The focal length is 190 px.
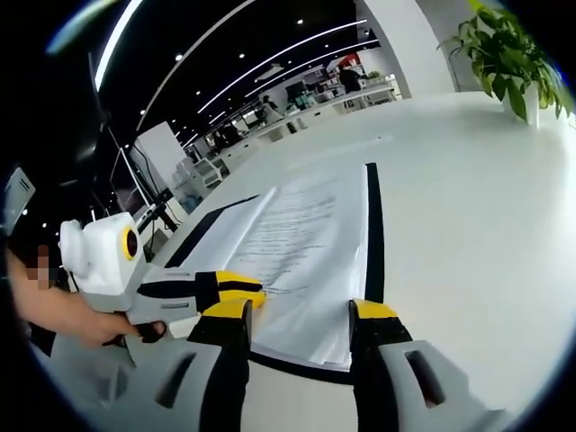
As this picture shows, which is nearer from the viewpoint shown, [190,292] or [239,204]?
[190,292]

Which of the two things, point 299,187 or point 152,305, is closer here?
point 152,305

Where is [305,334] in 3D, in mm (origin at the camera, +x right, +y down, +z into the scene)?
(7, 84, 122)

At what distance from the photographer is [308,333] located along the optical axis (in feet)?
0.399

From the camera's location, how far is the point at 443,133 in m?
0.281

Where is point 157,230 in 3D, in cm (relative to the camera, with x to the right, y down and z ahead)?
(-146.2, 11.5, 163.2)

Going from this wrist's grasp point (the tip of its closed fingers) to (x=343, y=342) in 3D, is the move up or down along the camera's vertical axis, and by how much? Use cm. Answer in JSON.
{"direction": "down", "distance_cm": 2.0}

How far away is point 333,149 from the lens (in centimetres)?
46.8

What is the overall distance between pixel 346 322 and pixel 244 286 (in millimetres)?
104

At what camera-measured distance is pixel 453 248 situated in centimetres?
12.4

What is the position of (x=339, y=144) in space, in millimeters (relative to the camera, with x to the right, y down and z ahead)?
(120, -206, 478)

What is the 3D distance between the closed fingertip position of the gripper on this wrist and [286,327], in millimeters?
27

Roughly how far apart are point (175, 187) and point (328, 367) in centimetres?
451.0

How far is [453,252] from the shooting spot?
122 mm

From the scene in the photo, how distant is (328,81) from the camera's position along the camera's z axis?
154.06 inches

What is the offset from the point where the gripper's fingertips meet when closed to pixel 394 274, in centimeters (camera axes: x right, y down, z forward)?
(8.0, -1.6, 1.6)

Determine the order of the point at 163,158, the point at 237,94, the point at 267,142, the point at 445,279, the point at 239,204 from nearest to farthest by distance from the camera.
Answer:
the point at 445,279 < the point at 239,204 < the point at 267,142 < the point at 163,158 < the point at 237,94

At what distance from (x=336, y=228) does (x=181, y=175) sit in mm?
4102

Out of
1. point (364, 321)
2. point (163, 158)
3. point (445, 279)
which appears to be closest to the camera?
point (364, 321)

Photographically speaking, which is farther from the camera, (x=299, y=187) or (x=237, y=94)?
(x=237, y=94)

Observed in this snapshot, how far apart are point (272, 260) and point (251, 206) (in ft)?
0.660

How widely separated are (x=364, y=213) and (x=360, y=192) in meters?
0.051

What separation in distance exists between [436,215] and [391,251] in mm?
68

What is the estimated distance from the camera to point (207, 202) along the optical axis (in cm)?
69.8

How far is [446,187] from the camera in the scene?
17.9 centimetres

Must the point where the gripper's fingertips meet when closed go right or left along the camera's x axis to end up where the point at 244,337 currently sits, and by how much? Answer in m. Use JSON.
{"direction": "left", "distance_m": 0.028}

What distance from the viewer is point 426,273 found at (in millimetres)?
125
